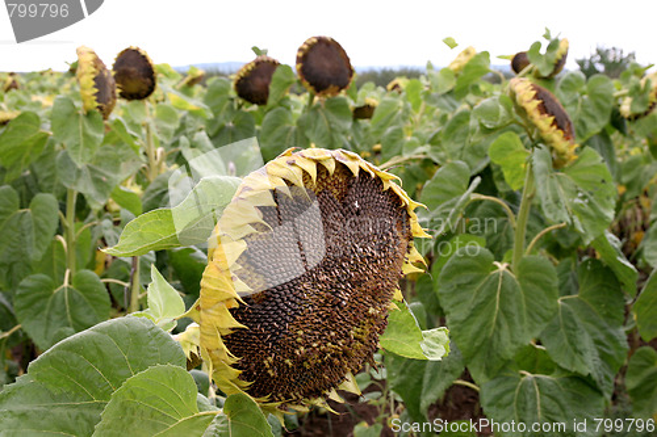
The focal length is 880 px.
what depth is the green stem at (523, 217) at 4.9 feet
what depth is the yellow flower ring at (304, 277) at 2.6 feet
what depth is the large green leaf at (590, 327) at 5.1 feet
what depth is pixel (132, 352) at 2.7 feet
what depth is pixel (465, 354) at 4.6 feet
